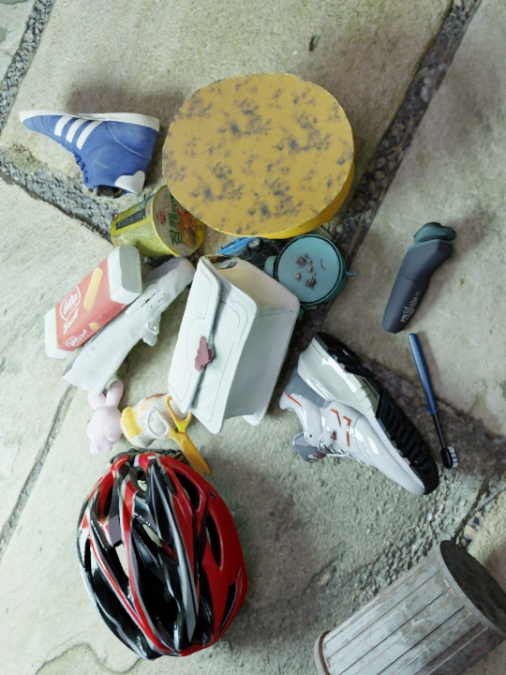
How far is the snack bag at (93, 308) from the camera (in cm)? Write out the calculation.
Edges: (44, 349), (140, 258)
Real size parallel to the image plane ≈ 18.9 cm
Size in pixels = √((140 − 44)² + (349 − 258)²) = 132 px
Focal length ≈ 860 px
Depth = focal length × real size ÷ size in pixels = 860 × 18.9 ÷ 132 = 123.1 cm
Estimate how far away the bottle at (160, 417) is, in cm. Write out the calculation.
Edges: (120, 417), (191, 417)
Real size parallel to the image plane ≈ 9.9 cm
Size in pixels = 191 − 120 = 71 px
Depth = focal length × real size ÷ size in pixels = 860 × 9.9 ÷ 71 = 119.9 cm
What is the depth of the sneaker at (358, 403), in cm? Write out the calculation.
Edges: (304, 350), (427, 494)
Real size parallel to the image plane ≈ 23.0 cm
Size in pixels = √((427 − 304)² + (494 − 350)²) = 189 px
Depth = focal length × real size ÷ size in pixels = 860 × 23.0 ÷ 189 = 104.7 cm
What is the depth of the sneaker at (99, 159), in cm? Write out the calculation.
Edges: (20, 121), (159, 125)
Real size parallel to the image plane ≈ 20.7 cm
Size in pixels = √((159 − 20)² + (125 − 121)²) = 139 px
Depth = focal length × real size ÷ size in pixels = 860 × 20.7 ÷ 139 = 128.1 cm
